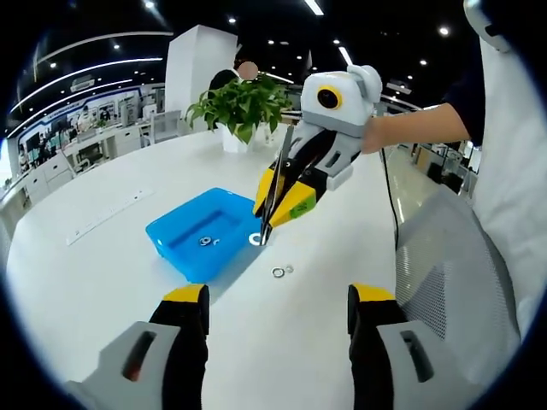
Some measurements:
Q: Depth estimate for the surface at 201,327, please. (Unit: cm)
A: 7.1 cm
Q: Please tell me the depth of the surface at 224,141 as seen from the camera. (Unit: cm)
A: 71.3 cm
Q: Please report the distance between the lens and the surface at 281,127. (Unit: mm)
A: 1450 mm
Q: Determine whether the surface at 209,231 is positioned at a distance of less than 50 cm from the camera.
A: yes
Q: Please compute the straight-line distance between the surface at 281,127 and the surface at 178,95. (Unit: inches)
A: 99.0 in
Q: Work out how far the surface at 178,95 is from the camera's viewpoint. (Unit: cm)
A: 248.5 cm
